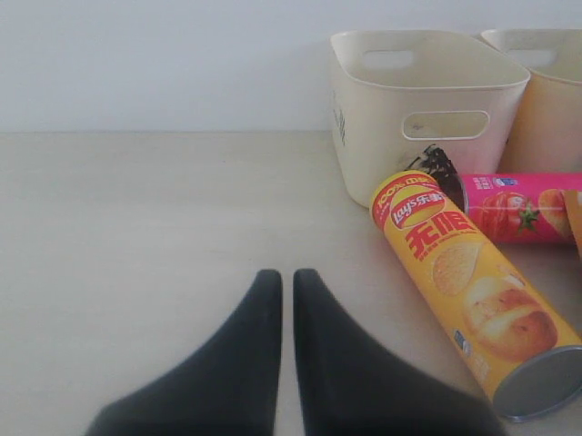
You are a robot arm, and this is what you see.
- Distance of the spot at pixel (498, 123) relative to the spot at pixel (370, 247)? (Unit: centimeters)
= 17.0
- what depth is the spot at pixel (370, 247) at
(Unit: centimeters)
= 45.1
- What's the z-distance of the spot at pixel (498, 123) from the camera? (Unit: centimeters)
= 42.9
